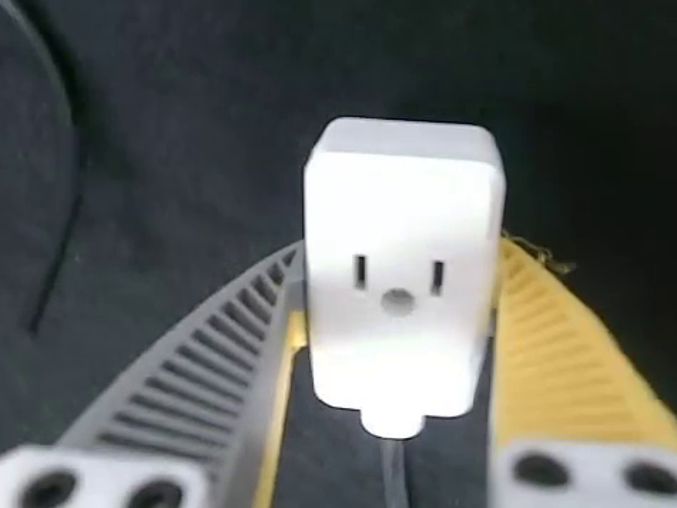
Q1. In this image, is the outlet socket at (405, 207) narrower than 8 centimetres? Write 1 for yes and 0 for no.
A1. 1

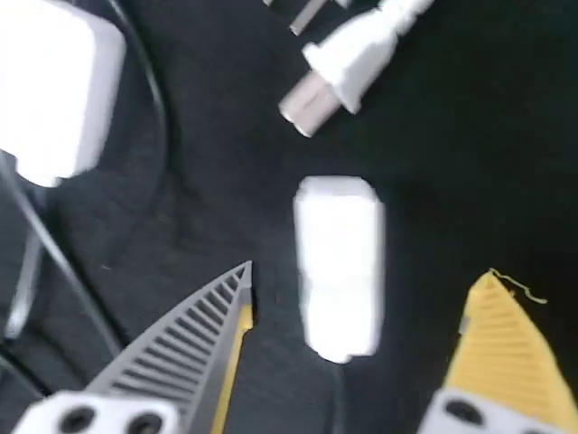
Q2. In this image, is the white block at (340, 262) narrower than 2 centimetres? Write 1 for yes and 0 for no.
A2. 0

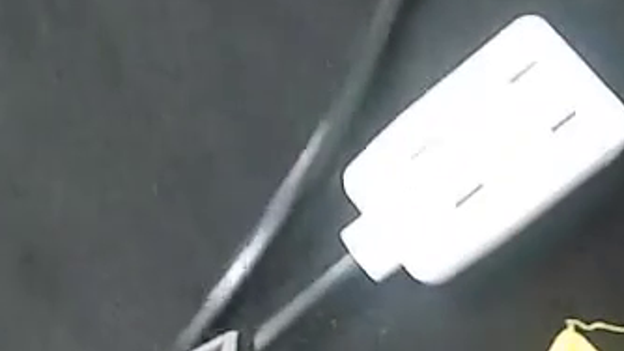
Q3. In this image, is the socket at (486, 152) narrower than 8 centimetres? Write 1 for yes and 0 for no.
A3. 1

